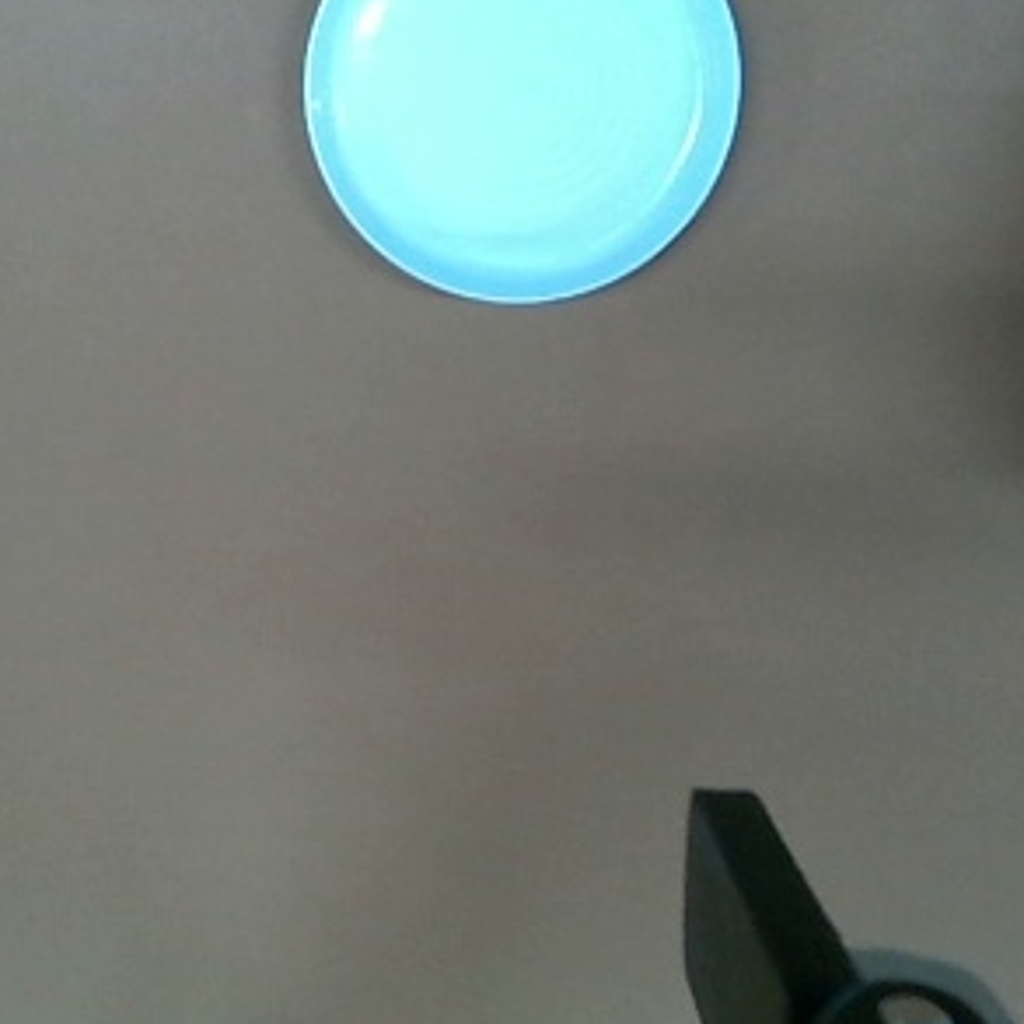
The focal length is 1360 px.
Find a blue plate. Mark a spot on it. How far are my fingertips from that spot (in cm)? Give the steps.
Where the fingertips would meet: at (286, 866), depth ≈ 16.4 cm
Blue plate: at (525, 43), depth ≈ 58.8 cm
Forward = object depth - fingertip depth = 58.8 - 16.4 = 42.4 cm
Right of the fingertips ≈ 7.7 cm
Down from the fingertips ≈ -19.7 cm
Total distance = √(forward² + right² + down²) = √(42.4² + 7.7² + (-19.7)²) = 47.4 cm
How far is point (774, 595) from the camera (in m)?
0.634
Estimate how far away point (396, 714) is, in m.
0.658
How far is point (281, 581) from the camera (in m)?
0.649
